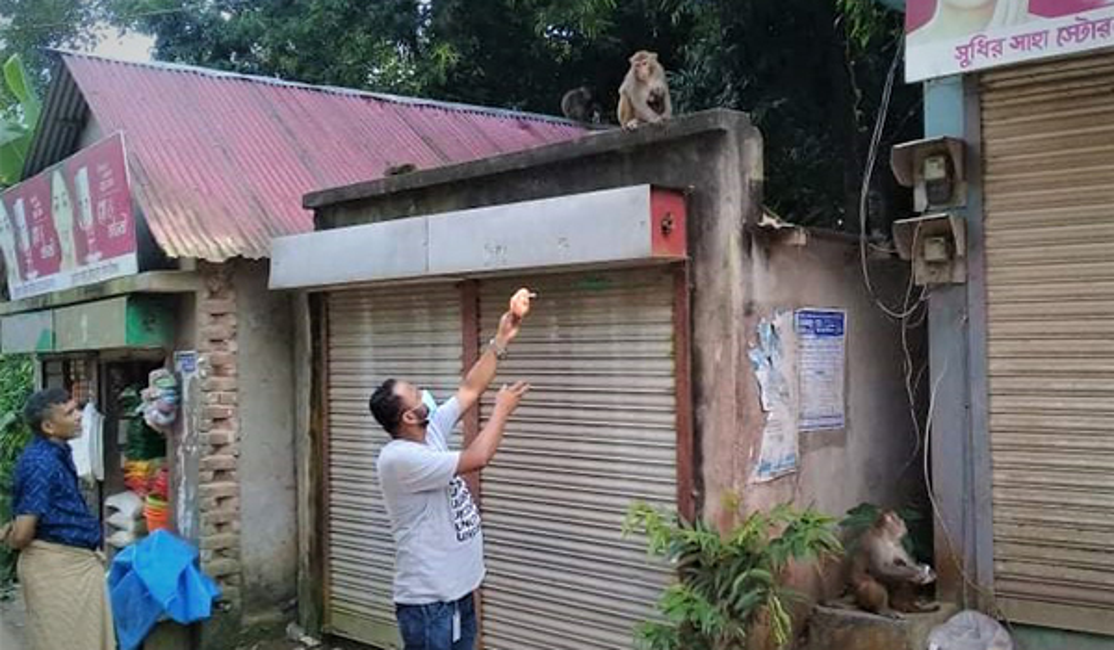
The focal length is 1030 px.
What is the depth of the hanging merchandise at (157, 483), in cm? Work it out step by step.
Opposite edges: (165, 465), (157, 498)
True size ~ 25.7 cm
Size in the image = sqrt((165 - 157)**2 + (498 - 465)**2) = 34 px
Distance from the camera = focal length * true size / size in the image = 1030 * 25.7 / 34 = 778.6 cm
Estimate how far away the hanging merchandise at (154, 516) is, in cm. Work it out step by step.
Opposite edges: (150, 494), (150, 532)
True size ~ 28.9 cm
Size in the image = 532 - 494 = 38 px
Distance from the camera = focal length * true size / size in the image = 1030 * 28.9 / 38 = 783.3 cm
